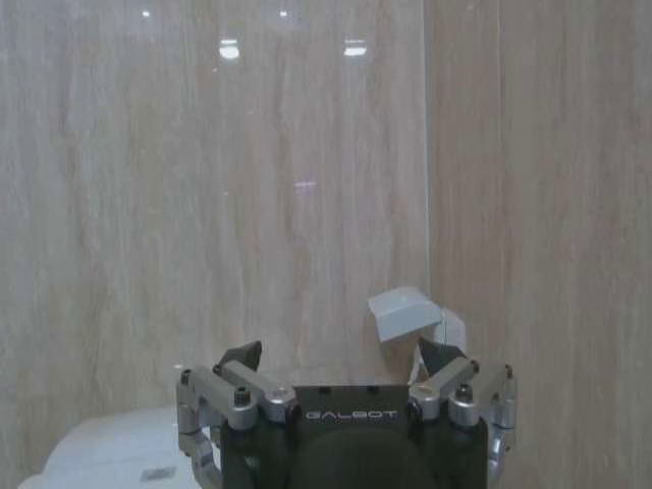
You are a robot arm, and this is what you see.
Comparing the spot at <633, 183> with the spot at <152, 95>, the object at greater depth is the spot at <152, 95>.
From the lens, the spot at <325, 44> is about 66 cm away.
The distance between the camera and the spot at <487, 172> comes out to 48 cm.
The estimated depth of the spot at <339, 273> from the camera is 68 cm.
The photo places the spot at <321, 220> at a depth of 67 cm.
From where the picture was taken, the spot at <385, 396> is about 14 cm away.
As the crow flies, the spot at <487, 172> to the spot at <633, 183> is 21 cm.
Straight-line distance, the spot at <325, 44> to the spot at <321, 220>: 26 cm.
